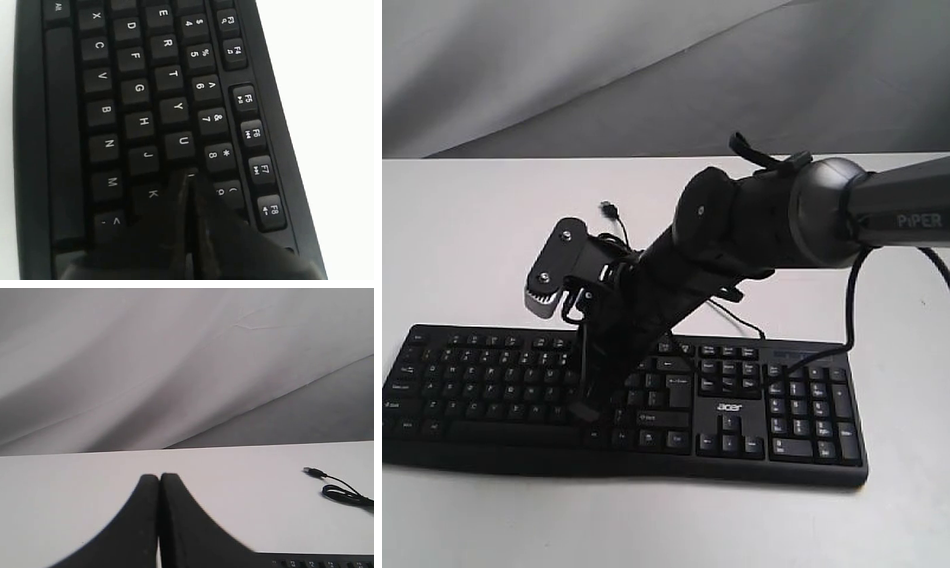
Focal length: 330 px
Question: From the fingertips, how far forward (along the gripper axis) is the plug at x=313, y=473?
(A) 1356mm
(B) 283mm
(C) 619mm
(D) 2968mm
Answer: (B)

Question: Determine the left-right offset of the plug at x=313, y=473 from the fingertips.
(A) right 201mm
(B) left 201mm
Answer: (A)

